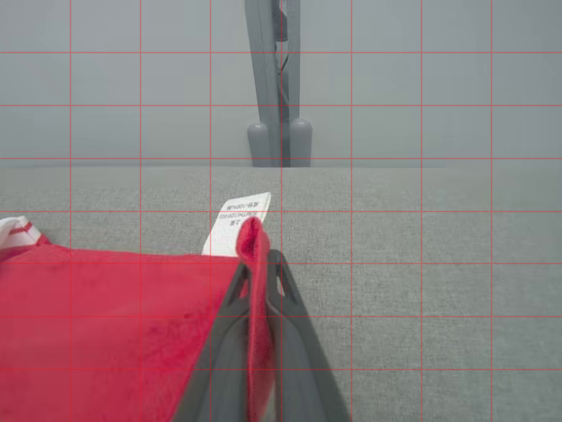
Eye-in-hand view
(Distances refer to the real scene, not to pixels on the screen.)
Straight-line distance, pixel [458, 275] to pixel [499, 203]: 8.7 centimetres.
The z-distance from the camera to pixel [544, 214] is 22.7 centimetres.
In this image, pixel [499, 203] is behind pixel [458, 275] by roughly 4.6 centimetres.
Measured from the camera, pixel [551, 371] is 15.0 centimetres away.
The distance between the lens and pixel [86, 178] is 30.1 centimetres.
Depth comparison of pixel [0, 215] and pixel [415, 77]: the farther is pixel [415, 77].
